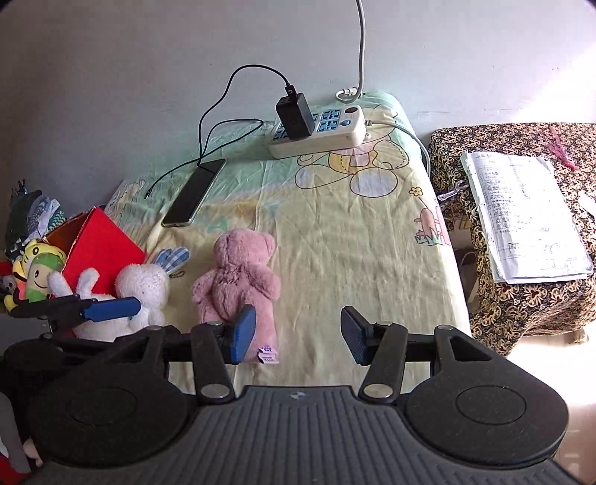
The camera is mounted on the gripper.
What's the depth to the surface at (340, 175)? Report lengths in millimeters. approximately 394 mm
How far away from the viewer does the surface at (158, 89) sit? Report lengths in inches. approximately 20.9 in
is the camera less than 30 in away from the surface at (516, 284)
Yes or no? yes
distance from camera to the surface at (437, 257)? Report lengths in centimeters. approximately 26.7 cm
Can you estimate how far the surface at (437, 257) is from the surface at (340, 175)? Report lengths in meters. approximately 0.190 m
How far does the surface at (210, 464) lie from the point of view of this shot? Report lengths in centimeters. approximately 3.6 cm
